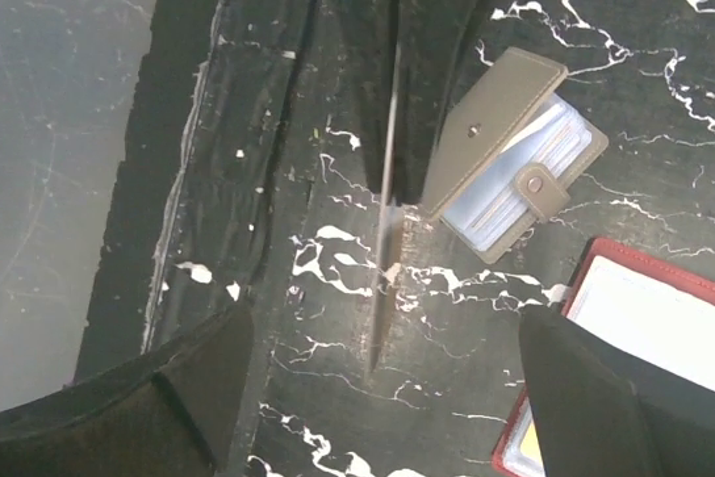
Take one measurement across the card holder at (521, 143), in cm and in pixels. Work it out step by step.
Physical size ≈ 9.5 cm
Opposite edges: (452, 229), (557, 95)
Size in pixels = √((557 - 452)² + (229 - 95)²) = 170 px
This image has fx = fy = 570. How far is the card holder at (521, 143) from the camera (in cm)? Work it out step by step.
Distance from the camera = focal length · physical size / size in pixels = 570 · 9.5 / 170 = 31.9 cm
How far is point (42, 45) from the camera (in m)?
0.446
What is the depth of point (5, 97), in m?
0.455
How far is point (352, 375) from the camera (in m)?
0.382
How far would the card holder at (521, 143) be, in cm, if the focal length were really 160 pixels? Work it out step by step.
Distance from the camera = focal length · physical size / size in pixels = 160 · 9.5 / 170 = 8.9 cm
